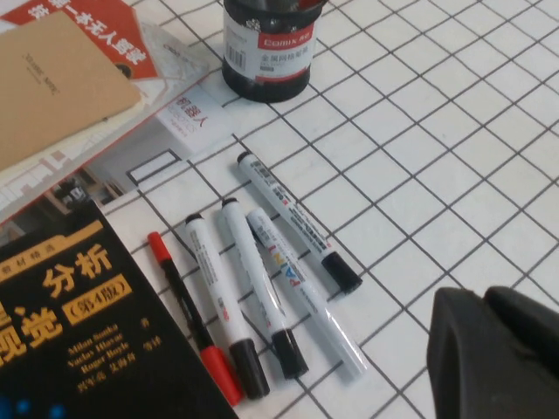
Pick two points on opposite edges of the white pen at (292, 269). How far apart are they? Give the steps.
Real span ≈ 13.8 cm
Edges: (252, 211), (363, 373)
Apparent span = √((363 − 252)² + (373 − 211)²) = 196 px
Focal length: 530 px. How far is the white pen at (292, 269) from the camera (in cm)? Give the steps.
Depth = focal length × real span / apparent span = 530 × 13.8 / 196 = 37.3 cm
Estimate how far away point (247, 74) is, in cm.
44.3
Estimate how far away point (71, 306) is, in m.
0.328
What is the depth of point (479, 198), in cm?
43.5
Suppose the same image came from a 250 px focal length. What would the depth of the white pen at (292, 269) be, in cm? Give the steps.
Depth = focal length × real span / apparent span = 250 × 13.8 / 196 = 17.6 cm
